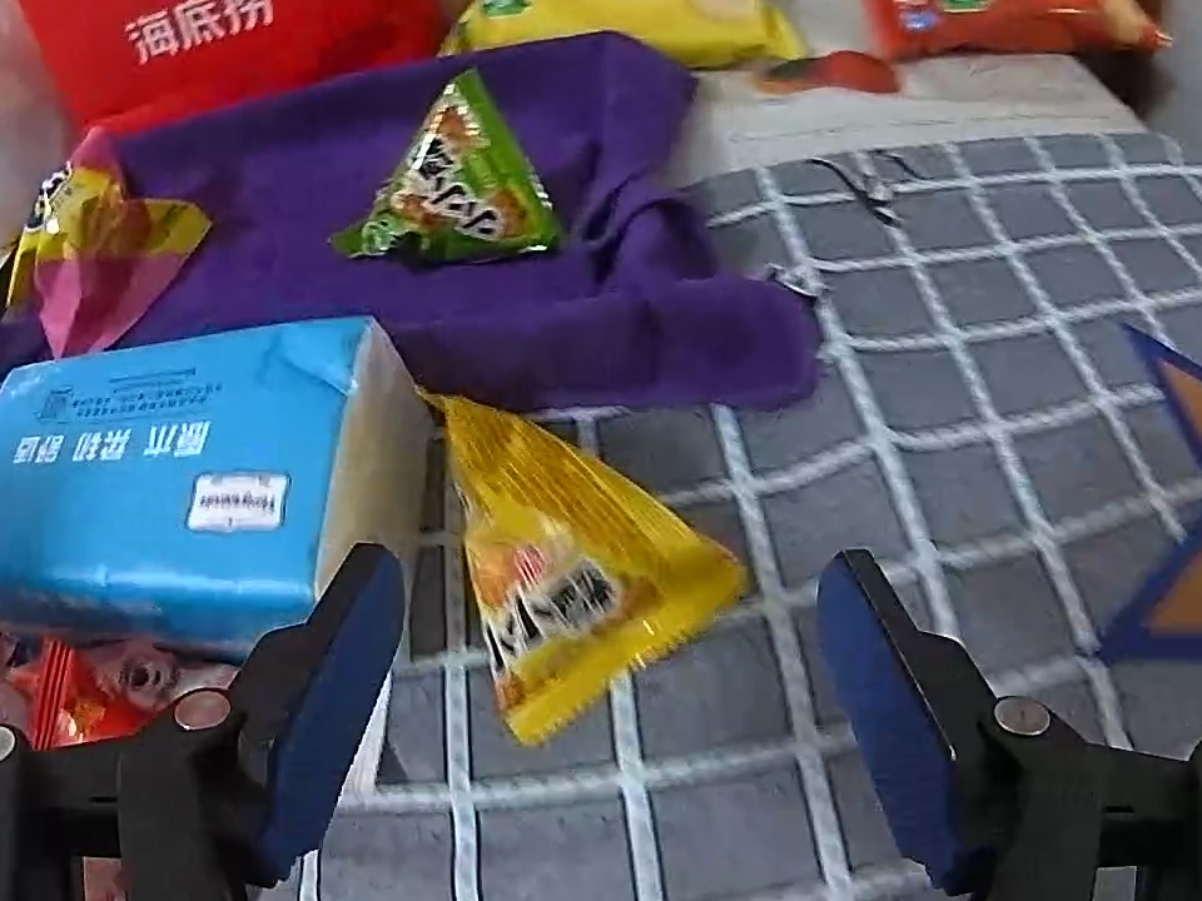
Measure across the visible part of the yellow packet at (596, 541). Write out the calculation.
Physical size ≈ 5.5 cm
Edges: (465, 573), (684, 520)
Size in the image = √((684 - 465)² + (573 - 520)²) = 225 px
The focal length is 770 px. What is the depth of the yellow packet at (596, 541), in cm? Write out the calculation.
Depth = focal length · physical size / size in the image = 770 · 5.5 / 225 = 18.8 cm
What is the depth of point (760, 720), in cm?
17.1
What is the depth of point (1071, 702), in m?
0.154
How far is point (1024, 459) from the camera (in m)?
0.205
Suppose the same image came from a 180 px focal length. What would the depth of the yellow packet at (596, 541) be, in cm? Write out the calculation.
Depth = focal length · physical size / size in the image = 180 · 5.5 / 225 = 4.4 cm
